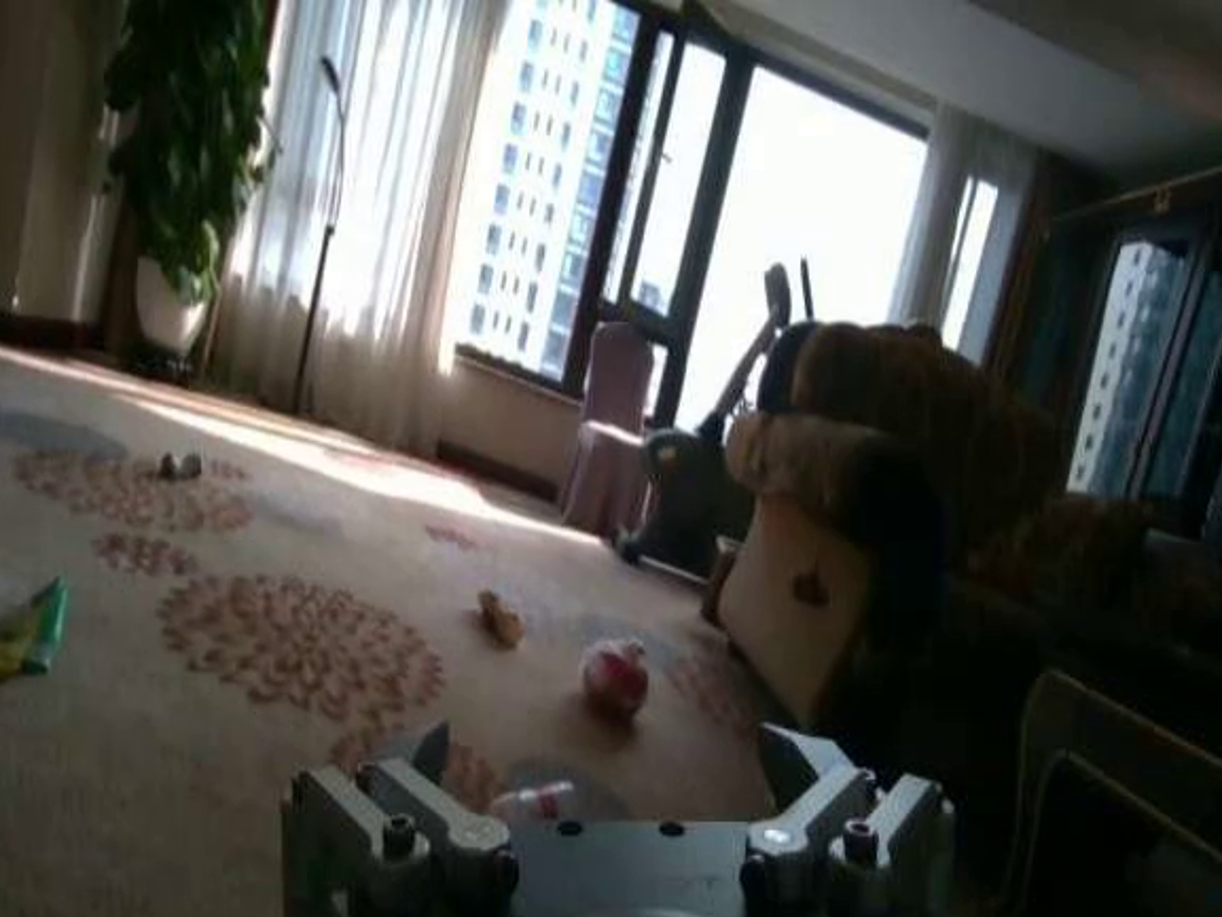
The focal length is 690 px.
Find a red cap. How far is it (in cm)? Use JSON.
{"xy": [536, 801], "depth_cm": 103.3}
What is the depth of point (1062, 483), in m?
2.271
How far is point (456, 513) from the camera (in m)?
2.886
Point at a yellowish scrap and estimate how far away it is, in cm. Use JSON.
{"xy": [500, 619], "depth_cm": 178.6}
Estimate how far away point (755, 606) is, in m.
2.220
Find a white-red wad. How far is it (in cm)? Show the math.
Position in the image: (619, 678)
Endpoints: (582, 685), (649, 679)
Size in the image = √((649 − 582)² + (685 − 679)²) = 67 px
True size ≈ 15.7 cm
Distance from the camera = focal length × true size / size in the image = 690 × 15.7 / 67 = 161.7 cm
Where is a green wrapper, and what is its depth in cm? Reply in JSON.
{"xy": [18, 632], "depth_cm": 103.9}
